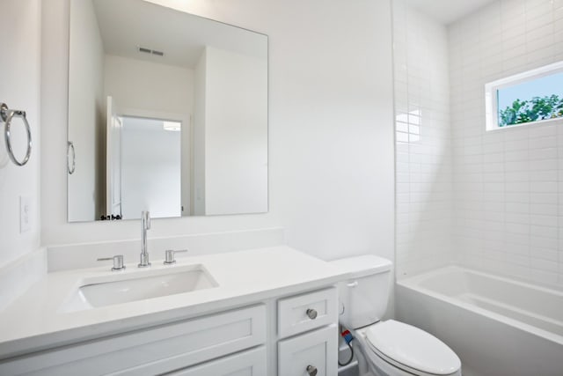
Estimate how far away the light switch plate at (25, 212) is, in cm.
92.9
